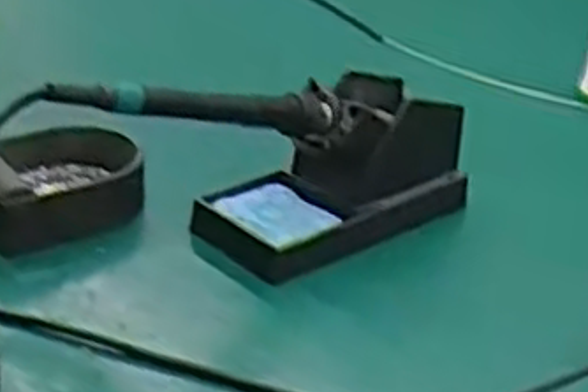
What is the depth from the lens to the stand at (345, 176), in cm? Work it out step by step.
Edge pixels: (189, 225), (464, 112)
Actual span across the view: about 16.8 cm
Span in the image = sqrt((464 - 189)^2 + (225 - 112)^2) = 297 px
Focal length: about 1130 px
Depth = focal length * actual span / span in the image = 1130 * 16.8 / 297 = 63.9 cm
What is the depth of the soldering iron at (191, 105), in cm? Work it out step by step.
Edge pixels: (45, 85), (337, 128)
Actual span across the view: about 14.5 cm
Span in the image = sqrt((337 - 45)^2 + (128 - 85)^2) = 295 px
Depth = focal length * actual span / span in the image = 1130 * 14.5 / 295 = 55.5 cm
